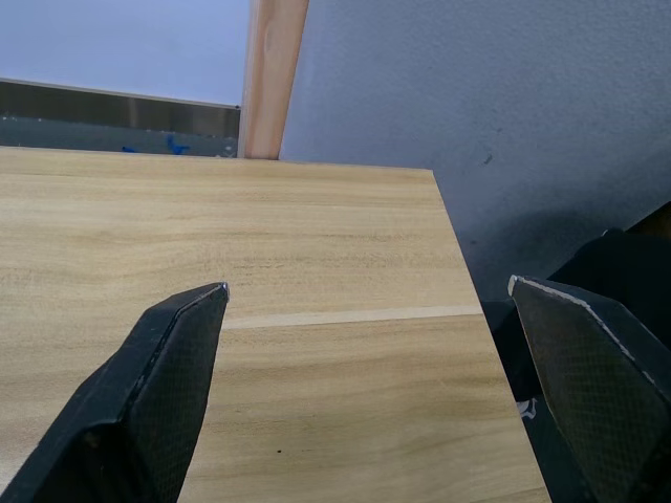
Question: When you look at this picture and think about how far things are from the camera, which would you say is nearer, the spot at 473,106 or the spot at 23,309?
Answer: The spot at 23,309

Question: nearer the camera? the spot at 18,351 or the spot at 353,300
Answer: The spot at 18,351

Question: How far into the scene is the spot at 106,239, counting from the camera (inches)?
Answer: 7.0 inches

